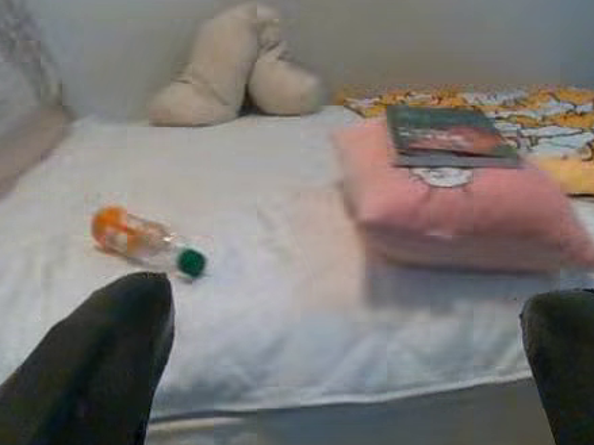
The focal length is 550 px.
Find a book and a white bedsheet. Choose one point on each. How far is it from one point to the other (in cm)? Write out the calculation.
Book: at (448, 131), depth ≈ 69.3 cm
White bedsheet: at (275, 283), depth ≈ 65.2 cm
Difference in the image plane ≈ 28.6 cm
Depth difference = 69.3 - 65.2 = 4.1 cm
Total distance = sqrt(difference in the image plane^2 + depth difference^2) = sqrt(28.6^2 + 4.1^2) = 28.9 cm
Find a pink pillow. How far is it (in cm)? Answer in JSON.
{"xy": [463, 196], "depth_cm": 58.1}
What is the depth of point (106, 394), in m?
0.072
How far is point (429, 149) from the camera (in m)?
0.632
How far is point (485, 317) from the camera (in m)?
0.611
